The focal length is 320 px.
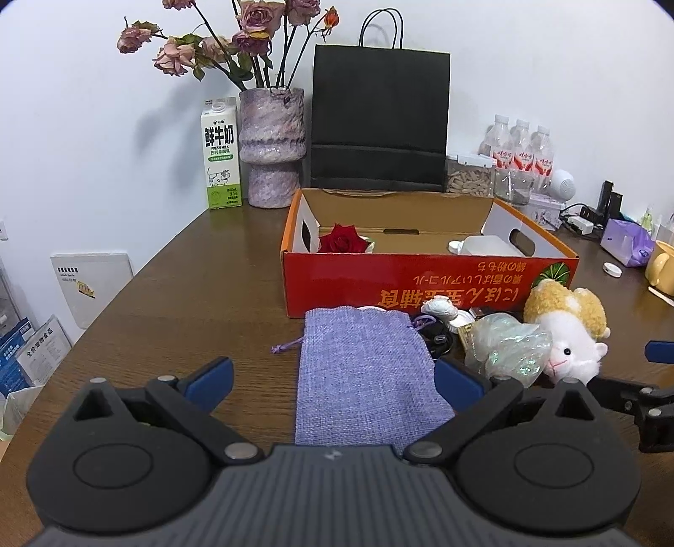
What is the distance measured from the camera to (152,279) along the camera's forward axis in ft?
1.22

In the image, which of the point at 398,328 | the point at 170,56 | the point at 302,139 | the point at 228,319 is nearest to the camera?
the point at 398,328

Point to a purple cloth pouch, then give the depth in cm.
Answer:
[362,370], 20.6 cm

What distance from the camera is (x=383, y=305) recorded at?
298 millimetres

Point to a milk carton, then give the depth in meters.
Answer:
[221,156], 0.574 meters

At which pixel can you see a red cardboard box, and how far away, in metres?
(426,286), 0.288 metres

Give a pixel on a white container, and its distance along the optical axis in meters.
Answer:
[489,246], 0.355 meters

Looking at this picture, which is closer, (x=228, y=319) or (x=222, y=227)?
(x=228, y=319)

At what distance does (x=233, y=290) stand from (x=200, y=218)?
0.30 m

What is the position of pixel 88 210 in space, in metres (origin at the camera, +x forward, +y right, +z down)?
(0.735, -0.758, -0.220)

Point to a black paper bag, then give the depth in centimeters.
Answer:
[379,118], 52.3 centimeters

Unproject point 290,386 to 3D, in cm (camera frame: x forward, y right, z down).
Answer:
(23.4, -3.4, 8.1)

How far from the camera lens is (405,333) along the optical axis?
240 millimetres

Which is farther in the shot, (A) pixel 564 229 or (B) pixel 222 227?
(A) pixel 564 229

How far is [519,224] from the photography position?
1.326 feet

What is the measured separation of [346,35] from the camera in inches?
20.44

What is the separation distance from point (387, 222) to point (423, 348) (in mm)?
304

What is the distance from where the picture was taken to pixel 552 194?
61.8 cm

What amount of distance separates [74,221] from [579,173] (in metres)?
1.53

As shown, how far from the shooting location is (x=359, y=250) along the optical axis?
38.1cm

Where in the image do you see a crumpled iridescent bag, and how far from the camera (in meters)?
(510, 345), 0.206 meters

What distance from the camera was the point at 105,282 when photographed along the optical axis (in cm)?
85.2

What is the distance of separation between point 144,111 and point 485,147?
834 mm
